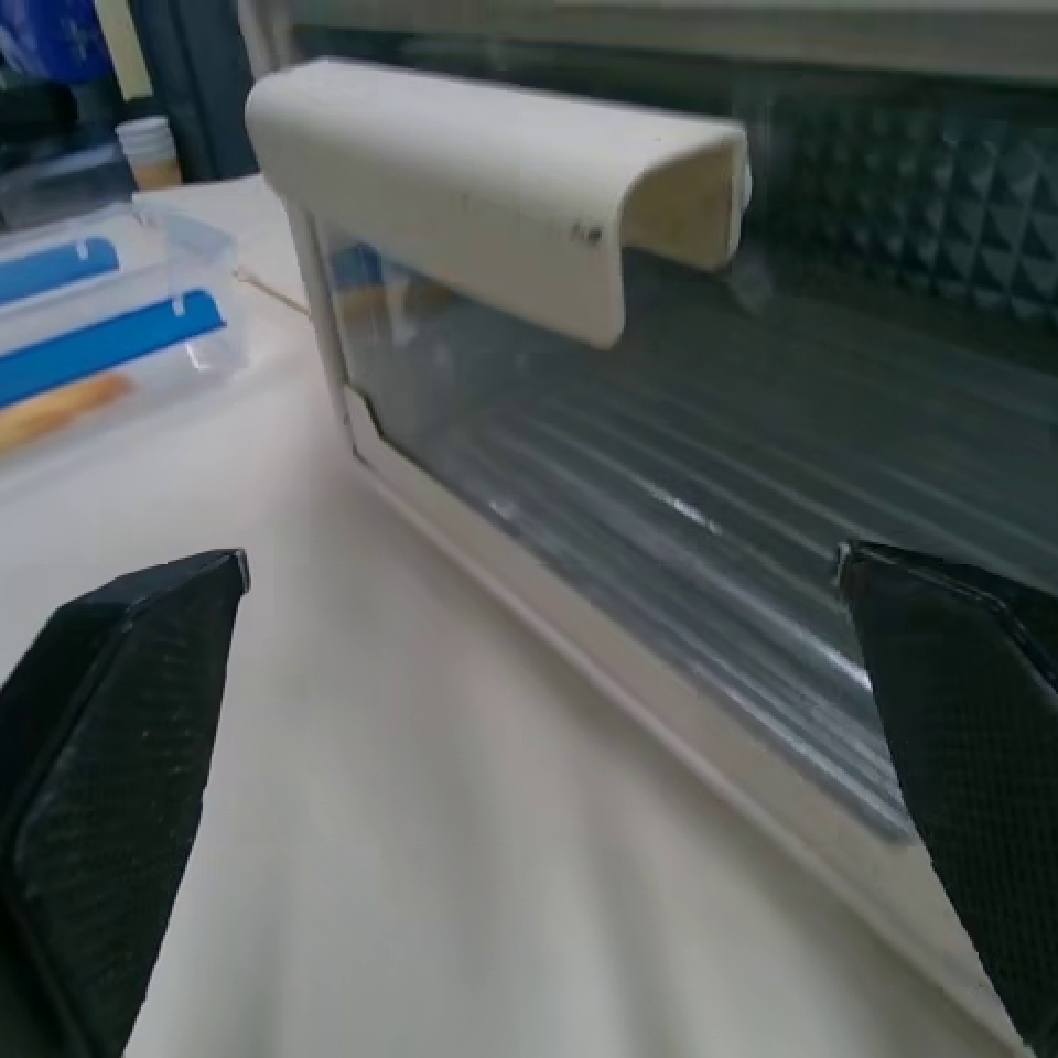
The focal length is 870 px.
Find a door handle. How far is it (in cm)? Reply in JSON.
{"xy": [486, 190], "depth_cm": 14.8}
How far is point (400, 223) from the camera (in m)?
0.176
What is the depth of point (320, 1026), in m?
0.184
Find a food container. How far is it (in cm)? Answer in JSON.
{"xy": [5, 364], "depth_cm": 37.1}
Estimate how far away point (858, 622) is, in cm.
9.9
